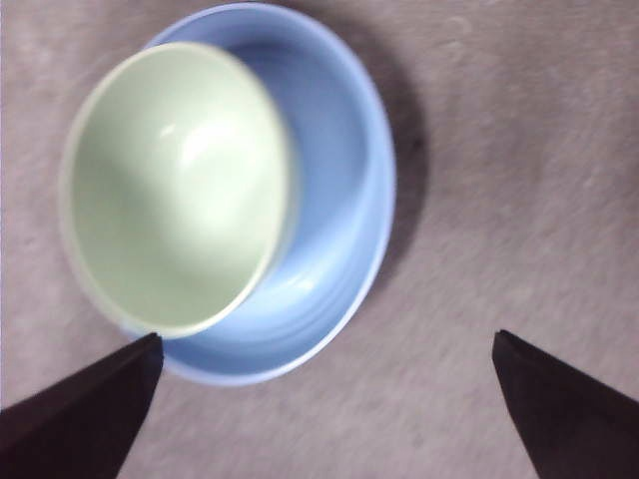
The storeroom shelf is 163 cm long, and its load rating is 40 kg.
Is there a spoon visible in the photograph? No, there is no spoon visible in the photograph.
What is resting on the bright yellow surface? The surface is grey, not yellow; dishes rest on it.
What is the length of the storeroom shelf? The storeroom shelf is 163 cm long.
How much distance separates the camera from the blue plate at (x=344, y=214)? 0.242 m
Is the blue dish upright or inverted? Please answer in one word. Upright
